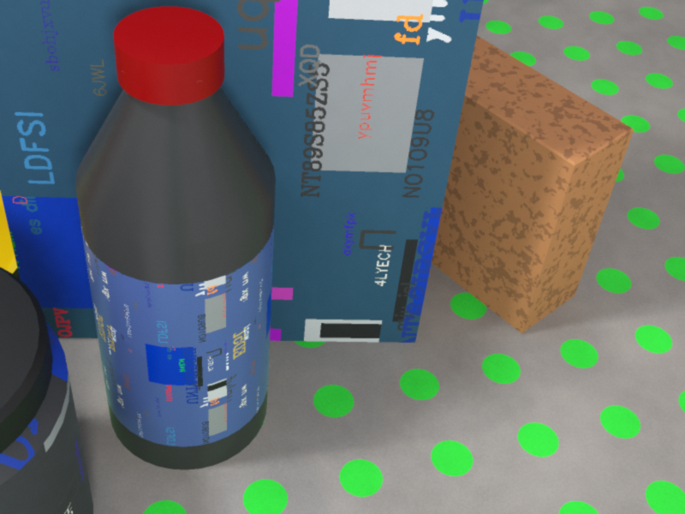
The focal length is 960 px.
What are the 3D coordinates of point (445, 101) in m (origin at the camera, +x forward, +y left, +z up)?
(0.322, -0.035, 0.052)

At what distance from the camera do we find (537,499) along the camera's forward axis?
359mm

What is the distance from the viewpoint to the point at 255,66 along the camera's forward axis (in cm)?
30.9

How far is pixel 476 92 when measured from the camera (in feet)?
1.25

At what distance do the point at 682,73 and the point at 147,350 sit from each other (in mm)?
409

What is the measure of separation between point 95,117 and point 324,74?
7.8 cm

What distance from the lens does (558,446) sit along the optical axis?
377 millimetres

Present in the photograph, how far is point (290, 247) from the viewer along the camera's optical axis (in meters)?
0.37

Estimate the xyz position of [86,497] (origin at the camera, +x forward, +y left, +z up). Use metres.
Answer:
(0.317, 0.085, -0.080)

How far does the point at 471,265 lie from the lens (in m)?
0.42

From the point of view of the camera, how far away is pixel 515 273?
403 millimetres

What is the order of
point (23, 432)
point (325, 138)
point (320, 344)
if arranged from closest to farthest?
point (23, 432)
point (325, 138)
point (320, 344)

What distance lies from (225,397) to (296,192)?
0.253ft

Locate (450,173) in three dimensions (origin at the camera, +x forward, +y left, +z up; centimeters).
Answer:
(40.7, -4.6, 3.5)

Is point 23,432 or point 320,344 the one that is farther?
point 320,344

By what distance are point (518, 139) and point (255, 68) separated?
4.46 inches

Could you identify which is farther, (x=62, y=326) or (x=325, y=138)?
(x=62, y=326)

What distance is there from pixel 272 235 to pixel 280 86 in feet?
0.16

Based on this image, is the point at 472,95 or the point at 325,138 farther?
the point at 472,95

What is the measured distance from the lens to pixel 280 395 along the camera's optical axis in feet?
1.26

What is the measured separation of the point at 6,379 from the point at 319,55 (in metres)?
0.14

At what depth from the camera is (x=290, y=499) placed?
13.79 inches

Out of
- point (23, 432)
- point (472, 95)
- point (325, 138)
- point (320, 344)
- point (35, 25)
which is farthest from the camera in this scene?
point (320, 344)
